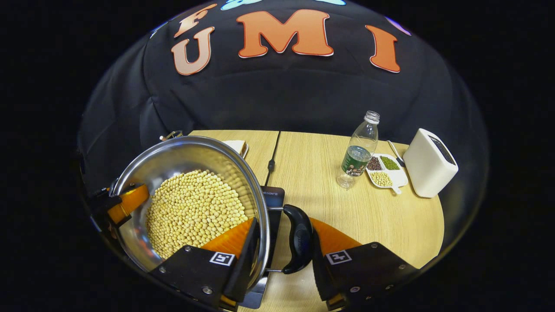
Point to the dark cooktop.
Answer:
[273, 203]

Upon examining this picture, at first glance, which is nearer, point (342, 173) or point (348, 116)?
point (342, 173)

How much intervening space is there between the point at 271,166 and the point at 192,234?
27.8 cm

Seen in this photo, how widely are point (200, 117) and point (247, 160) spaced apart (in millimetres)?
398

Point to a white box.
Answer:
(429, 162)

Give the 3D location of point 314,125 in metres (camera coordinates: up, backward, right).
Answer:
(0.169, -0.579, 0.158)

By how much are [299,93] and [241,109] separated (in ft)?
0.845

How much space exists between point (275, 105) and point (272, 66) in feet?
0.617

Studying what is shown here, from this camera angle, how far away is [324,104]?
49.7 cm

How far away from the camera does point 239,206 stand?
17.0 cm

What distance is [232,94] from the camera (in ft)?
1.616

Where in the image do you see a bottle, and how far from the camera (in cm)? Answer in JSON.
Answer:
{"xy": [360, 151], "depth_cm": 24.3}

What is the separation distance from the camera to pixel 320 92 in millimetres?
464

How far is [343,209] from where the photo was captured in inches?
10.95

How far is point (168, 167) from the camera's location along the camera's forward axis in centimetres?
18.5

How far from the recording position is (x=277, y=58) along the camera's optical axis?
0.371 metres

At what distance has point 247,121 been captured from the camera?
0.596 meters

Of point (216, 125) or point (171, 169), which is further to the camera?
point (216, 125)

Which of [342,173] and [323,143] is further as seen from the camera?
[323,143]

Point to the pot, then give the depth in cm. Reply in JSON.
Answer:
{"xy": [191, 160], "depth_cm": 19.4}

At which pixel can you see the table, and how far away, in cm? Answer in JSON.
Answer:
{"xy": [368, 217], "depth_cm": 24.7}

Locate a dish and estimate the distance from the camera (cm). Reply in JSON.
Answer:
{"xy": [383, 171], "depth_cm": 32.8}

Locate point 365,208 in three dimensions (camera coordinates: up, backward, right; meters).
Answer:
(-0.134, -0.268, 0.211)
